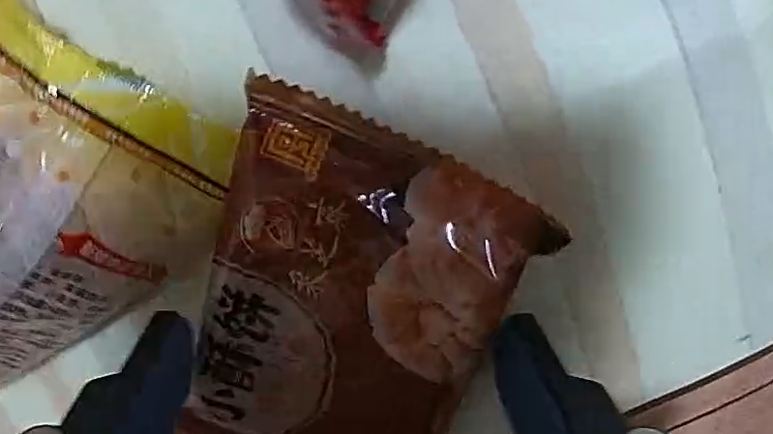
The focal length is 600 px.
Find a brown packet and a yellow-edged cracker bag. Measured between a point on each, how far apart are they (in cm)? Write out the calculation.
Brown packet: pixel (357, 277), depth ~ 10.6 cm
Yellow-edged cracker bag: pixel (9, 190), depth ~ 11.2 cm
Difference across the image ~ 7.4 cm
Depth difference = 11.2 - 10.6 = 0.6 cm
Total distance = sqrt(difference across the image**2 + depth difference**2) = sqrt(7.4**2 + 0.6**2) = 7.4 cm
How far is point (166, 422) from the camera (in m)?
0.095
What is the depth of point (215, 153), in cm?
11.9
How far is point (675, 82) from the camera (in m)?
0.105
